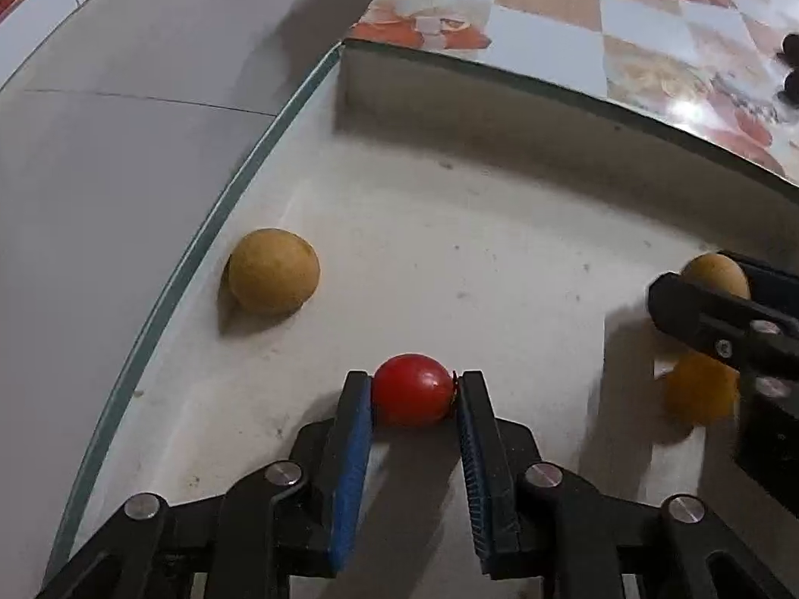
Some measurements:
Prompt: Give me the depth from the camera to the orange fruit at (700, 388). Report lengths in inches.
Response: Around 4.5 inches

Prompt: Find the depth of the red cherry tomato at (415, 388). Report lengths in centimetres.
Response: Around 11.3 centimetres

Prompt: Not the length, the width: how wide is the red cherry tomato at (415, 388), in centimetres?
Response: Around 2.1 centimetres

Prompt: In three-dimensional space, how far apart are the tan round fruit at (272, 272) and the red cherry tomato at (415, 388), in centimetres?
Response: Around 5.1 centimetres

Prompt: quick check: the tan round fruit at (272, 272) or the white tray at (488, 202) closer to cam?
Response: The tan round fruit

